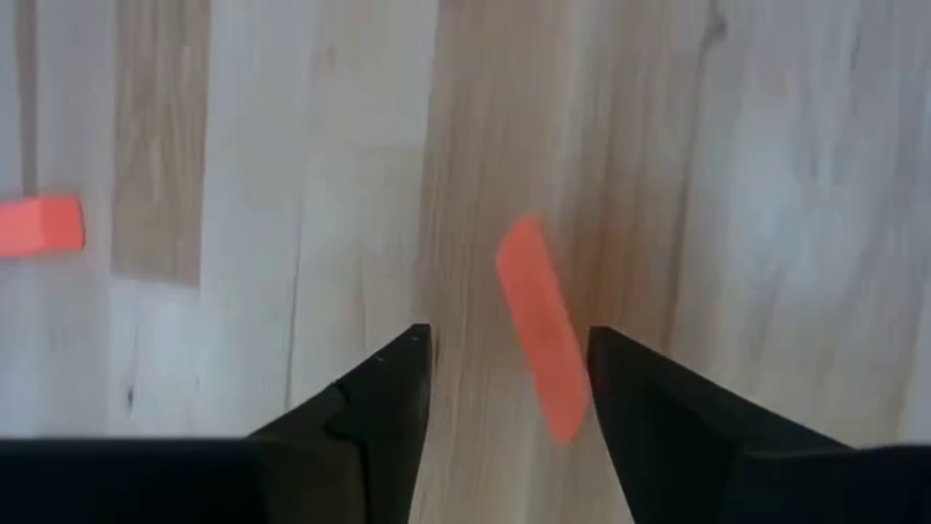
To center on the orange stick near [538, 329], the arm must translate right.
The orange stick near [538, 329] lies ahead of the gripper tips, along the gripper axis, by 28 millimetres.
